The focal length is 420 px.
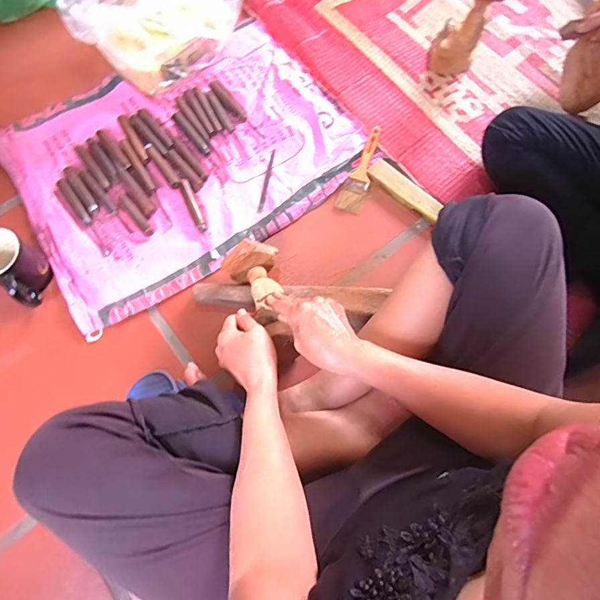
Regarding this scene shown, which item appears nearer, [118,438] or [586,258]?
[118,438]

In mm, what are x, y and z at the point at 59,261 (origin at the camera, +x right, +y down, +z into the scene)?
(-422, -68, 735)

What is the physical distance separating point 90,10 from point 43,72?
0.912 ft

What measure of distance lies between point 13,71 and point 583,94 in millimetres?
1175

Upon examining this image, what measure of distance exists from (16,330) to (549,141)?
92.3 centimetres

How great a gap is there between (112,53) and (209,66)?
7.39 inches

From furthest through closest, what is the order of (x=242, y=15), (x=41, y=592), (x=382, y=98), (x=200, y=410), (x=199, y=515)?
(x=242, y=15) > (x=382, y=98) > (x=41, y=592) > (x=200, y=410) > (x=199, y=515)

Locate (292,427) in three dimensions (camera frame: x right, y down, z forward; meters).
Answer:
(-0.010, 0.171, 0.561)

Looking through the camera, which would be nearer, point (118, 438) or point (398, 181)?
point (118, 438)

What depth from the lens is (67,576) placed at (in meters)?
0.59

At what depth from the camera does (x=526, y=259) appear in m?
0.49

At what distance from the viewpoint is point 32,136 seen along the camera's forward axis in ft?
2.71

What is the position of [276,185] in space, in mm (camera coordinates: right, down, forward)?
(-45, -216, 787)

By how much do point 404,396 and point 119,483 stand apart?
31.8cm

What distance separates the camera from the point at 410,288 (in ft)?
1.80

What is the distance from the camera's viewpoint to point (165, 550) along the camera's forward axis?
1.373ft

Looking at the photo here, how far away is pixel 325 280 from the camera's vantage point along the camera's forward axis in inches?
29.21

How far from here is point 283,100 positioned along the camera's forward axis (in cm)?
83.1

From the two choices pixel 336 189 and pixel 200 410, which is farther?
pixel 336 189

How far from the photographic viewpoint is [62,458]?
42.8cm

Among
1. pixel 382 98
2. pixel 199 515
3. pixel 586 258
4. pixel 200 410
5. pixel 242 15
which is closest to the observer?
pixel 199 515

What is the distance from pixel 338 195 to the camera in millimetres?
770

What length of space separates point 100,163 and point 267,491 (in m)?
0.68
